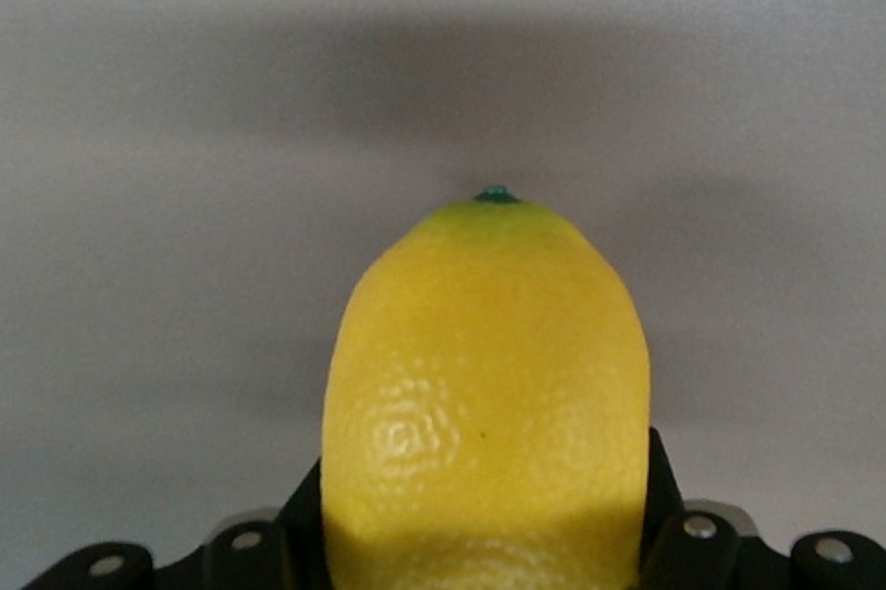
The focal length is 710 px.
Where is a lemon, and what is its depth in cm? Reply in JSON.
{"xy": [489, 392], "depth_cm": 11.1}
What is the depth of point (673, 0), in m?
0.165
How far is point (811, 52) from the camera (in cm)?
16.6
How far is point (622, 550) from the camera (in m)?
0.115
